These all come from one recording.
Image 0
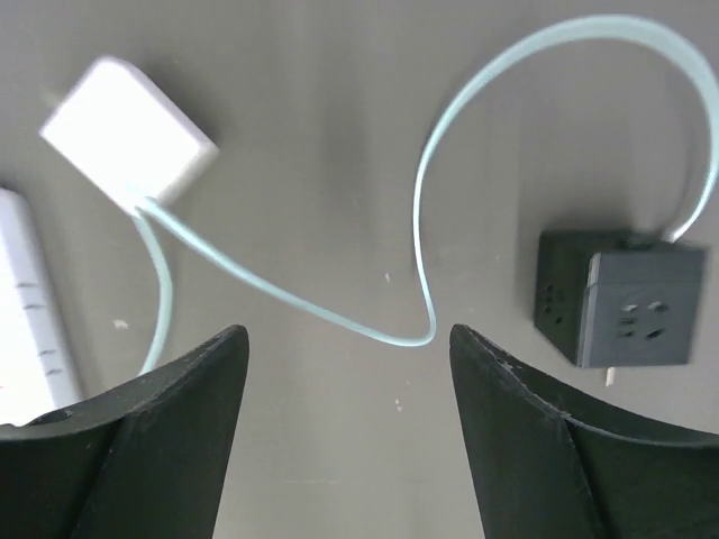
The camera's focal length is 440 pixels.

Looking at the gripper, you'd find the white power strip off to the left in this shot.
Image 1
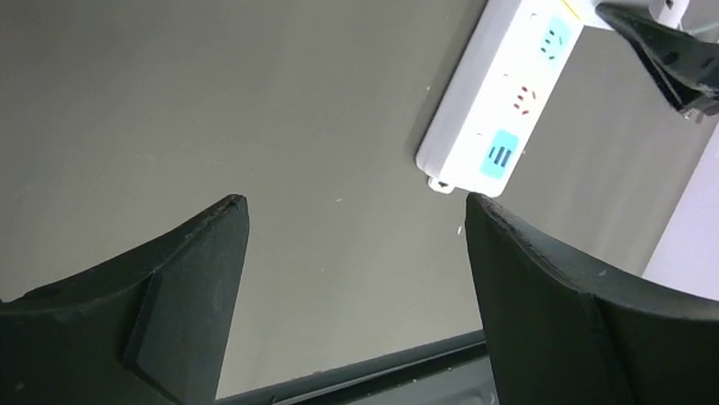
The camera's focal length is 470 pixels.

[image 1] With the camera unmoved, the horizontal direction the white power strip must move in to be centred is left.
